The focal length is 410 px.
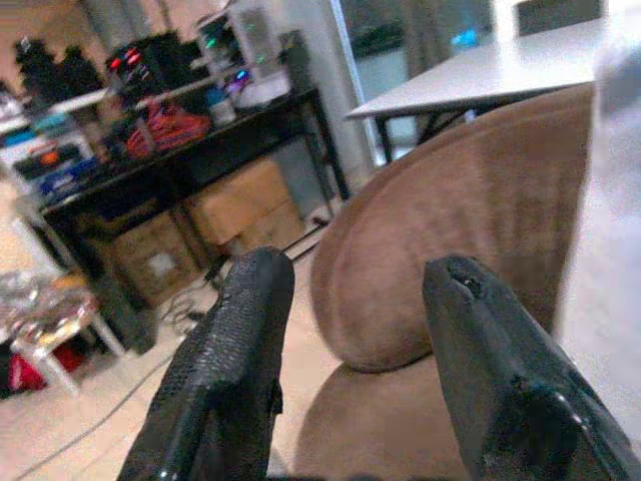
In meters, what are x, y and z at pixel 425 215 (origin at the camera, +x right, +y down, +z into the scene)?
(0.166, -0.039, 0.668)

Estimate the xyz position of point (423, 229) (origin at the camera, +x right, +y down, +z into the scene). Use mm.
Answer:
(163, -16, 668)

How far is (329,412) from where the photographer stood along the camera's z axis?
67.1 cm

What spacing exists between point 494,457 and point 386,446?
0.559 m

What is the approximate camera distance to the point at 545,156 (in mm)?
595

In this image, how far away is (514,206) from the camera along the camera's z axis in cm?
62.1

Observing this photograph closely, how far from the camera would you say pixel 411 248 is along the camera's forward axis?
0.670 metres

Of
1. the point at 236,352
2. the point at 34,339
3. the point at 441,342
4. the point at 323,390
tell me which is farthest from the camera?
the point at 34,339

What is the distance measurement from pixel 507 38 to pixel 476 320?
1.490 metres

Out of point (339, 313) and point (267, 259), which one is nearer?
point (267, 259)

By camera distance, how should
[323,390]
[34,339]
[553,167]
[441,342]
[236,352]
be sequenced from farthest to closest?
[34,339], [323,390], [553,167], [441,342], [236,352]

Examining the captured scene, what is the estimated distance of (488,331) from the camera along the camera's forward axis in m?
0.068

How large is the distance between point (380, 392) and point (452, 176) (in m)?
0.372

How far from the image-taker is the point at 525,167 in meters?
0.611

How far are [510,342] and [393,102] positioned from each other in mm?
994

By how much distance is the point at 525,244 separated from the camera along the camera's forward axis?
62.0 centimetres

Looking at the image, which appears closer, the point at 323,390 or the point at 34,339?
the point at 323,390

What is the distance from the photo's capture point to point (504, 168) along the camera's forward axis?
2.066ft

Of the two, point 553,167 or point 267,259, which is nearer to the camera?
point 267,259

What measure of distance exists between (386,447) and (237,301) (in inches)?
22.45

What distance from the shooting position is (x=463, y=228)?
0.661m

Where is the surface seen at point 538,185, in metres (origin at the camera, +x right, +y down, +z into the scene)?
(0.317, -0.080, 0.599)
